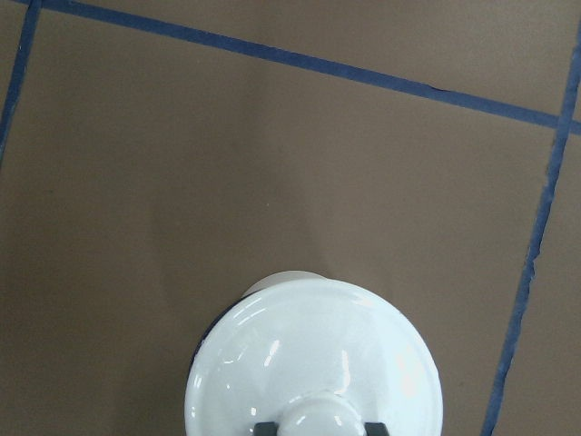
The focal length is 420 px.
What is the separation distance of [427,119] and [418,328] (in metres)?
0.151

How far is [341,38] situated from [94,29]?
17.9 centimetres

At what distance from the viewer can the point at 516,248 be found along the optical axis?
0.305 meters

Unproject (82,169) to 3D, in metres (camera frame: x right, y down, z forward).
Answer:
(-0.152, -0.037, 0.307)

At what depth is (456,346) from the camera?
306 mm

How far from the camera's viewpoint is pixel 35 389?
0.309 metres

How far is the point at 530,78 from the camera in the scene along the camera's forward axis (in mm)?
303

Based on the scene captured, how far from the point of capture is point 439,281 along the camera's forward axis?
1.002 feet

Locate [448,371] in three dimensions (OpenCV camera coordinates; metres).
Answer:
(0.115, 0.110, 0.306)

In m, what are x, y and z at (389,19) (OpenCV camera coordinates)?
(0.071, -0.145, 0.303)

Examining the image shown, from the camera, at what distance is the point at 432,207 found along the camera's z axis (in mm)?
305

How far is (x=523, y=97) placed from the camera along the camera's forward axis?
0.993 feet

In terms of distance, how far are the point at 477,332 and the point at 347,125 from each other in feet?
0.581

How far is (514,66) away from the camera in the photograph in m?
0.302

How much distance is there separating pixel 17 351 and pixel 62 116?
175 millimetres

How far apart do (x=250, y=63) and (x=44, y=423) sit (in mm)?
304

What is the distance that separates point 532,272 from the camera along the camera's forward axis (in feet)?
1.004

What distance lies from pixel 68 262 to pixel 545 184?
35.0 cm
